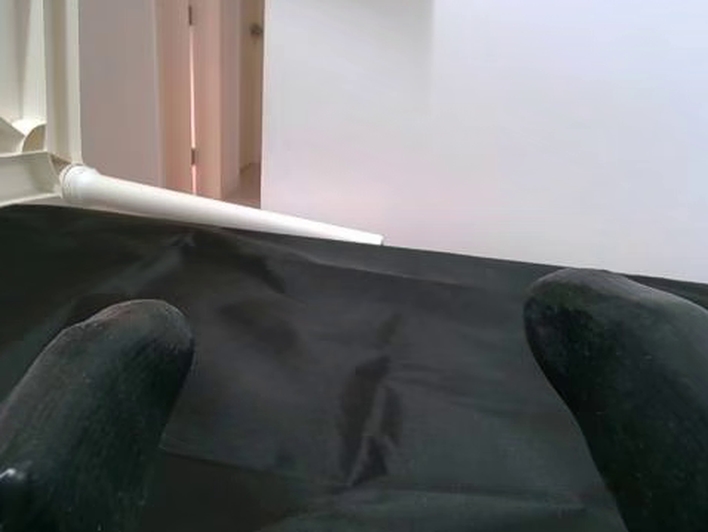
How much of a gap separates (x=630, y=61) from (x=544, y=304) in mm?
606

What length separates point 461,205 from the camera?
676mm

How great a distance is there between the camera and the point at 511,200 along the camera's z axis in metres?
0.67

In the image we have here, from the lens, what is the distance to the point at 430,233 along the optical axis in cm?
69.0

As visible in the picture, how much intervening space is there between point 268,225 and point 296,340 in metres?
0.28

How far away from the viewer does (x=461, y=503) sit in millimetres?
282

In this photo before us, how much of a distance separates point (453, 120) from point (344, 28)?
15.2 cm

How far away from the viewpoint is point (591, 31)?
607 mm

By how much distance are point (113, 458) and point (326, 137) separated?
62.5 centimetres

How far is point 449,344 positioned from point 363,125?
1.075ft

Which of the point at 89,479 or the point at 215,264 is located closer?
the point at 89,479

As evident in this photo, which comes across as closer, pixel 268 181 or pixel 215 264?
pixel 215 264

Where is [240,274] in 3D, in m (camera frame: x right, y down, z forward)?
(-0.092, 0.006, 0.477)

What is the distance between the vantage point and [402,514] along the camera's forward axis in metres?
0.27

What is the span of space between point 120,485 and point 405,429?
10.49 inches

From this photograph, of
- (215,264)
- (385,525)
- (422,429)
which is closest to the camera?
(385,525)

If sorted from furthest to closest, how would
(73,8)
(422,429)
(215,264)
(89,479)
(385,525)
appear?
(73,8)
(215,264)
(422,429)
(385,525)
(89,479)

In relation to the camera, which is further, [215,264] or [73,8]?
[73,8]

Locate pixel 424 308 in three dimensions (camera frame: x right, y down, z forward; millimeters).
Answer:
(52, 32, 463)

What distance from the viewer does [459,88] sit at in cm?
63.9

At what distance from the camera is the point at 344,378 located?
1.197 ft

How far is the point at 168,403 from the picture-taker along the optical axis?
0.09 m

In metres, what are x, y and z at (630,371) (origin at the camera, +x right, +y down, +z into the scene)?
(0.034, 0.013, 0.077)
